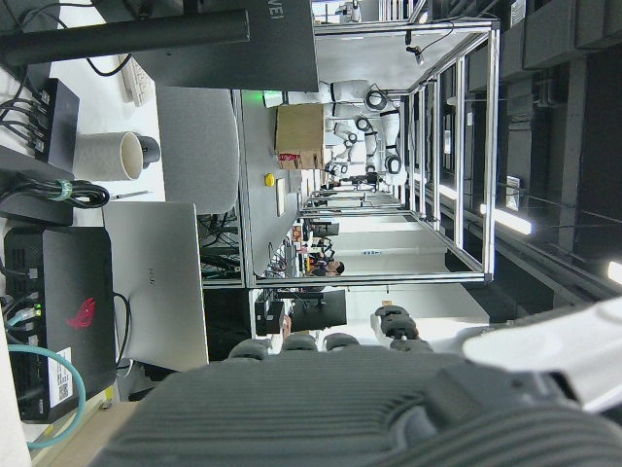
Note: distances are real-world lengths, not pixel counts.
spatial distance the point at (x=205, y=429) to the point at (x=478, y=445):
5.2 centimetres
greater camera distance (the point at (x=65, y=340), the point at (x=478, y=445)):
The point at (x=65, y=340)
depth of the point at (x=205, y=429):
9.1 centimetres
